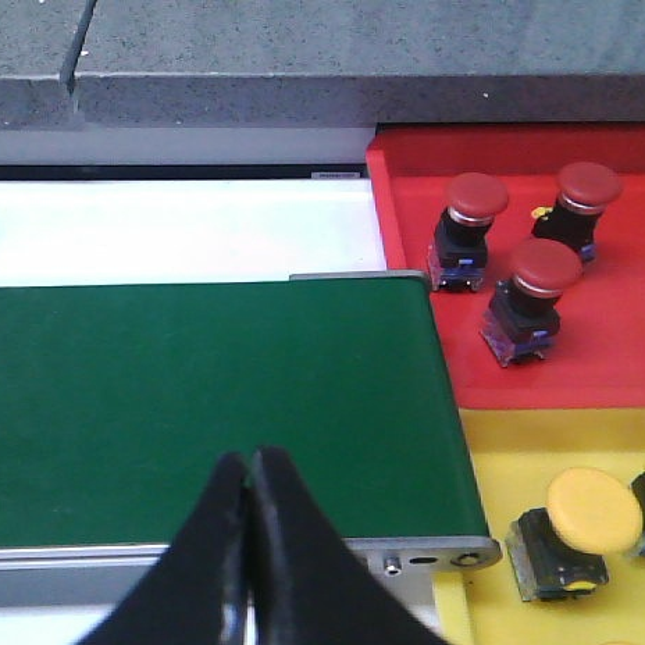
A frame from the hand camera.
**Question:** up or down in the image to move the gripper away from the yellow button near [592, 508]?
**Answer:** up

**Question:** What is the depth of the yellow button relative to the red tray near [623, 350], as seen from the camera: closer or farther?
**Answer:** closer

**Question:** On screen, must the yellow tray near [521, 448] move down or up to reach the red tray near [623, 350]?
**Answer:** up

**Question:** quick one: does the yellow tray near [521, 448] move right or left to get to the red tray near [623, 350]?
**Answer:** right

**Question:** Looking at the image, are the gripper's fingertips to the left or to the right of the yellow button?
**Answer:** left

